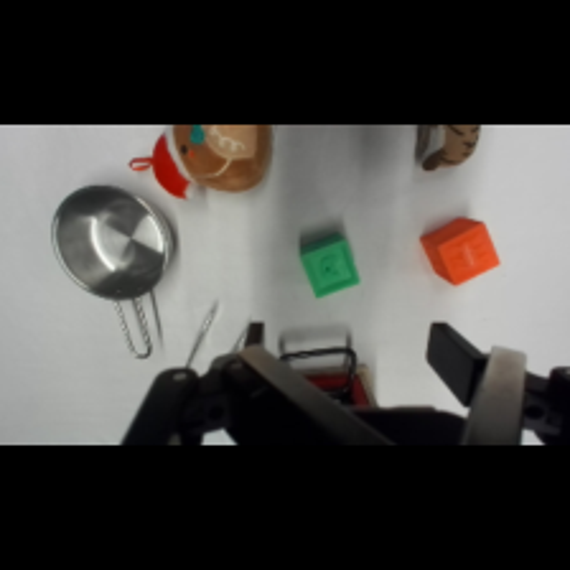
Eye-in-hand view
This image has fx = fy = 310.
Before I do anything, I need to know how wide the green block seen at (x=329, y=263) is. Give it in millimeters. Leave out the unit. 53
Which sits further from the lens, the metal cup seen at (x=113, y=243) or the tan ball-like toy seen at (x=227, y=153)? metal cup
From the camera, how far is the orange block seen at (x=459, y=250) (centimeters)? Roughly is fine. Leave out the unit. 34
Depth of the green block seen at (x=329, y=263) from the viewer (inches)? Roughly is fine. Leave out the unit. 14
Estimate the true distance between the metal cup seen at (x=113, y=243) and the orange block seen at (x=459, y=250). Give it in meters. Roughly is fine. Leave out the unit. 0.42
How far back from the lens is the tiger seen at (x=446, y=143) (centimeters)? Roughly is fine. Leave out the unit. 31
